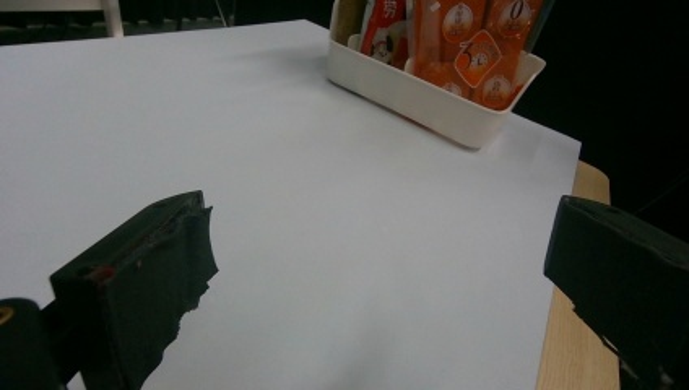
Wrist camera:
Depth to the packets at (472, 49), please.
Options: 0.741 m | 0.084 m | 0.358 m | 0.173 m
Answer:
0.358 m
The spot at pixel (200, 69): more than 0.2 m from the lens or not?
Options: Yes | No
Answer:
Yes
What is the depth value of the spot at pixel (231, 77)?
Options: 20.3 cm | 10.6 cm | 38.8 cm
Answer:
38.8 cm
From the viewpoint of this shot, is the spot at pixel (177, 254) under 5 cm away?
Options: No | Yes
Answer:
No
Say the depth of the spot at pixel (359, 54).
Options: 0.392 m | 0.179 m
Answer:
0.392 m
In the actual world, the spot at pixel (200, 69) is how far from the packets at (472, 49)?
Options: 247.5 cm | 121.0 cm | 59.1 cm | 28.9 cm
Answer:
28.9 cm
